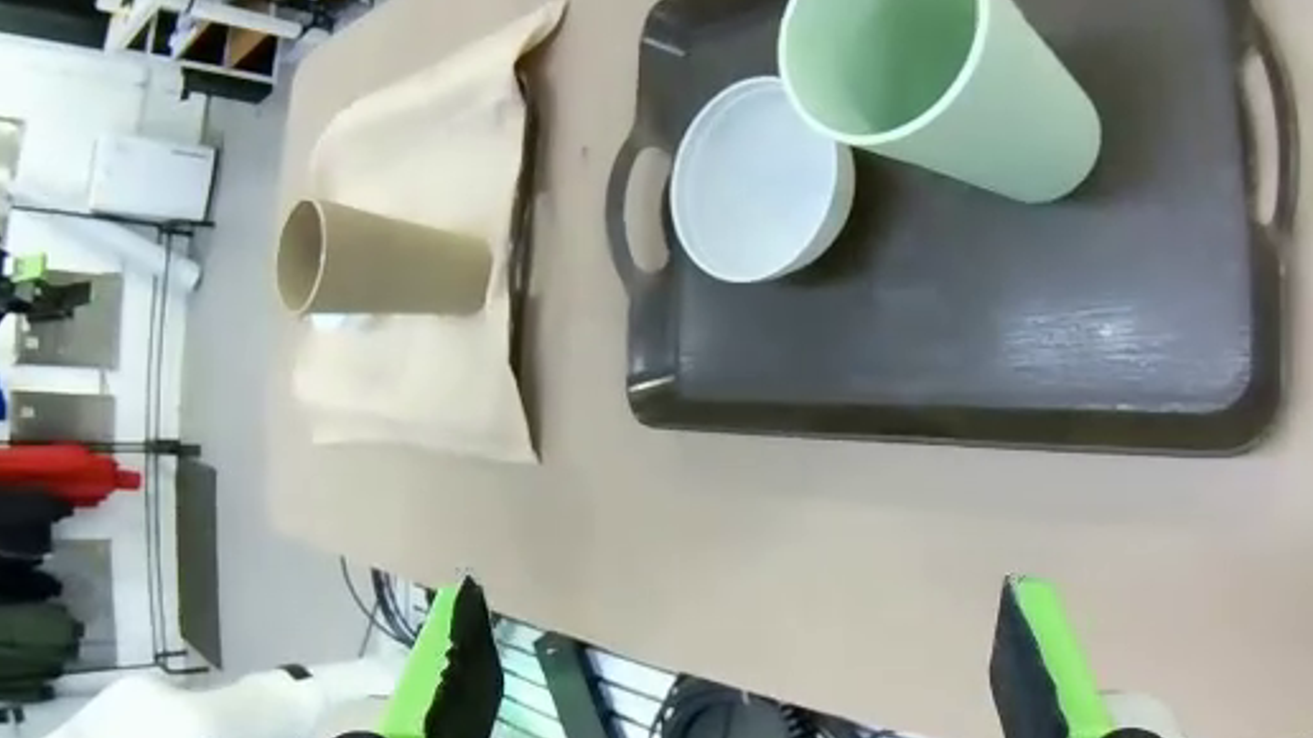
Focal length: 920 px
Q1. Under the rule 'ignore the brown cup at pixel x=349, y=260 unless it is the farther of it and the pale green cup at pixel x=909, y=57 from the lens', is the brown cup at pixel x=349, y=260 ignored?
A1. no

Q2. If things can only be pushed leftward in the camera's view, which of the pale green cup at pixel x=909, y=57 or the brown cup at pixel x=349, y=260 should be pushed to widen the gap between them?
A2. the brown cup

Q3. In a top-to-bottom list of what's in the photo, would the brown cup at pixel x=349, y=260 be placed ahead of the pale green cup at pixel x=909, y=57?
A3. no

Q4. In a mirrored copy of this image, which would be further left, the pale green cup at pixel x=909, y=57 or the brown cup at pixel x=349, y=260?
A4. the pale green cup

